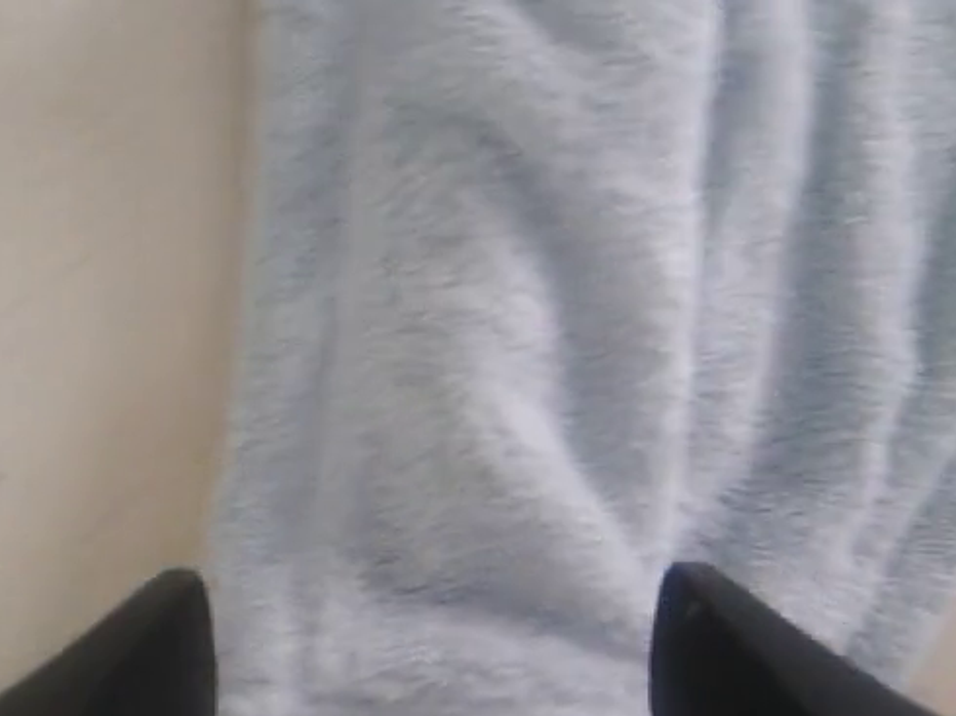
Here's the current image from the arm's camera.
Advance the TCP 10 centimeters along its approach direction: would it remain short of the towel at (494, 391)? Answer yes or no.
no
